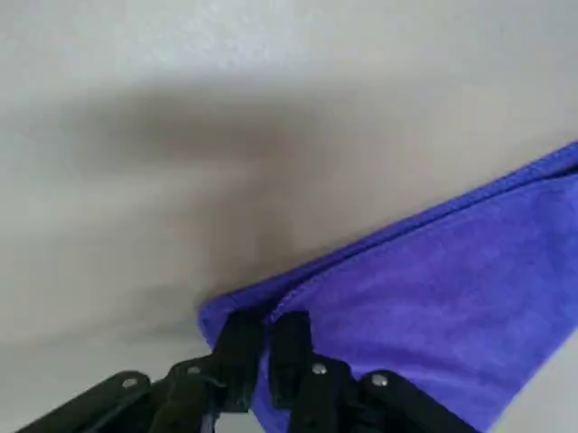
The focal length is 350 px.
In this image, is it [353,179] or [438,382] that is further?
[438,382]

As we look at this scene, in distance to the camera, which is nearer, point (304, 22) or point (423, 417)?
point (423, 417)

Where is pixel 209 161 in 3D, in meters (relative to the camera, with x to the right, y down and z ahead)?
(-0.034, -0.024, 0.142)

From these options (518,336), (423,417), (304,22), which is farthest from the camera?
(518,336)

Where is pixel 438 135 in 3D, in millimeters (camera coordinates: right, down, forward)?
(64, -37, 152)

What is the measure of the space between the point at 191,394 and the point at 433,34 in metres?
0.152

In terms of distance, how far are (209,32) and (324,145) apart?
0.061 m

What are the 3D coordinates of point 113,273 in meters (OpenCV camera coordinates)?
(-0.079, 0.024, 0.153)

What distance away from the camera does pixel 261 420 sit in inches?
7.52

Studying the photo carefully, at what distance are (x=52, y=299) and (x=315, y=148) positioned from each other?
0.133 m

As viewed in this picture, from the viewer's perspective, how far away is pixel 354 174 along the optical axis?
0.503ft

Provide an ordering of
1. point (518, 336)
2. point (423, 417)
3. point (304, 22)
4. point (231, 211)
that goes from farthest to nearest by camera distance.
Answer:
1. point (518, 336)
2. point (231, 211)
3. point (304, 22)
4. point (423, 417)

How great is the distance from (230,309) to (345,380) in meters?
0.078

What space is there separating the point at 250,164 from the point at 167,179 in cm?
3.4

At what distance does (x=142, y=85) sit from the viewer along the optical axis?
127 millimetres

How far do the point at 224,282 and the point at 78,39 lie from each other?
0.362 feet

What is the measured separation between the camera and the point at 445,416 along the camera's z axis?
0.278 ft

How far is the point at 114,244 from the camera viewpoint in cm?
14.8

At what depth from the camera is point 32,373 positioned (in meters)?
0.166

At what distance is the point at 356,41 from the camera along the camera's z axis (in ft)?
0.436

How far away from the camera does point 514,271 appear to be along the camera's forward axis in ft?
0.610

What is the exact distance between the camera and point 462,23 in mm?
136

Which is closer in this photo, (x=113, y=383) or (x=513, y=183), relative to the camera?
(x=113, y=383)
